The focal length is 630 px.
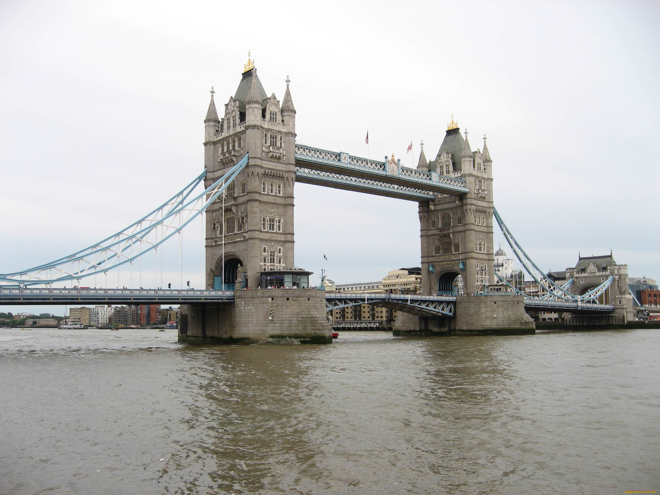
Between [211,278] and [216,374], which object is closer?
[216,374]

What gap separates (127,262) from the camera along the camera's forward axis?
50.5 m

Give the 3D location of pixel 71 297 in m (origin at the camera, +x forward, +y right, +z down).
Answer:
(47.53, -19.56, 3.81)

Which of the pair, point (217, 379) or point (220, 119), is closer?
point (217, 379)

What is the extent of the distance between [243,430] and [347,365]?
17.7 meters

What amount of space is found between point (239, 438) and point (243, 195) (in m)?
41.7

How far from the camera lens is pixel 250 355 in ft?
135

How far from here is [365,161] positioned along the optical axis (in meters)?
66.8

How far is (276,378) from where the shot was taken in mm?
29531

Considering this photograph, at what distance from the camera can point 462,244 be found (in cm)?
7850

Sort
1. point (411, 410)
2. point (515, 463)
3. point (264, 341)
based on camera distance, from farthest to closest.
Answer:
1. point (264, 341)
2. point (411, 410)
3. point (515, 463)

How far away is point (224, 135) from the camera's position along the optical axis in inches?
2367

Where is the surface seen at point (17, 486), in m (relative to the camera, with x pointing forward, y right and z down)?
(13.53, -6.74, 5.16)

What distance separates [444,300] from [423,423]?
177 ft

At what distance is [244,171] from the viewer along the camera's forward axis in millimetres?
57656

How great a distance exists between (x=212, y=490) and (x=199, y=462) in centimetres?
222

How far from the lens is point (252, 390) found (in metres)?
25.9

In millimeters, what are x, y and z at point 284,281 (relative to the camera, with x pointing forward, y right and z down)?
(54656, -3951, 2930)

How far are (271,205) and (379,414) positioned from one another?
39.0 m

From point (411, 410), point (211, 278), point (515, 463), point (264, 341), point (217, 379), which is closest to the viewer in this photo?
point (515, 463)

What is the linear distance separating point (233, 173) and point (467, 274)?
113 feet

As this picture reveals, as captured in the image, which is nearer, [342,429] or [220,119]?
[342,429]

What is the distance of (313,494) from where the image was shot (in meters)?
13.0
